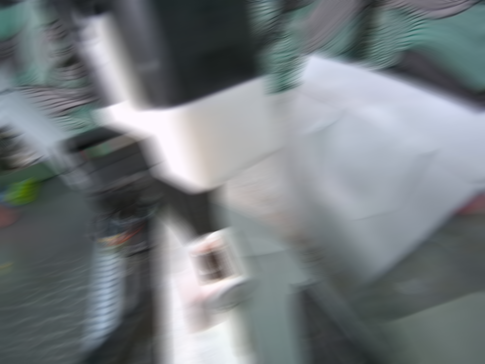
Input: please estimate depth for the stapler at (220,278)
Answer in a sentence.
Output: The stapler at (220,278) is at a depth of 10.3 cm.
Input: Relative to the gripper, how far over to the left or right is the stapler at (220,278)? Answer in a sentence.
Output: Centering the tool tip on the stapler at (220,278) calls for a sideways translation of 0.3 cm left.
